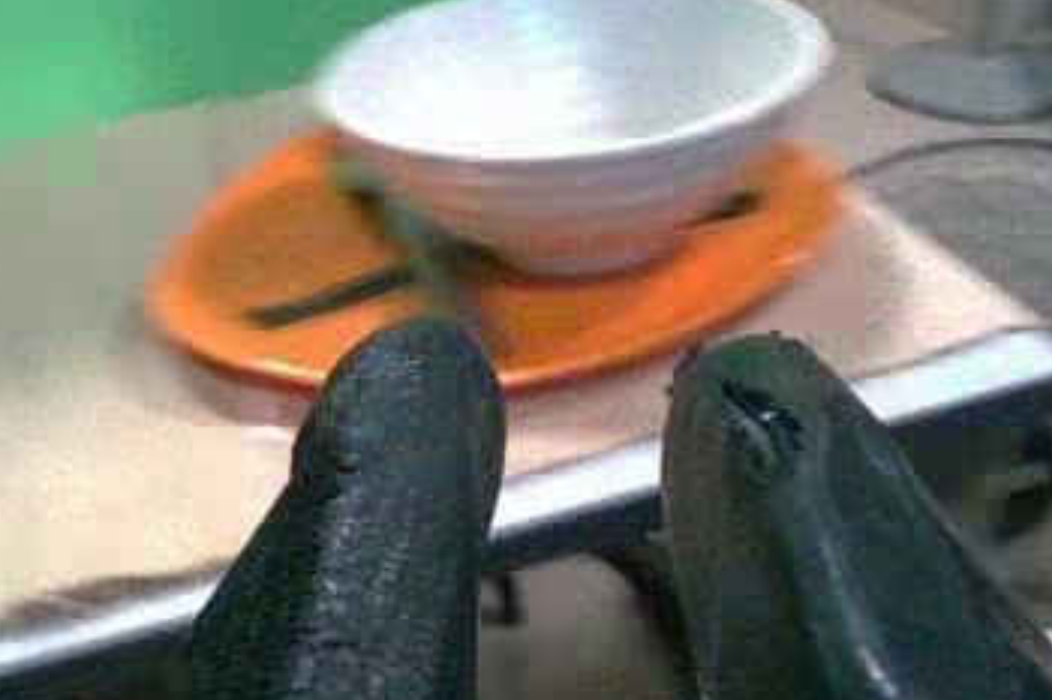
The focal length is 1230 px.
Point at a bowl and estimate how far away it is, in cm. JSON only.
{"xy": [557, 118], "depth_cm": 43.9}
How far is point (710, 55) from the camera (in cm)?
40.9
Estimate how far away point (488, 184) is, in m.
0.330
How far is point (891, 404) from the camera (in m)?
0.328
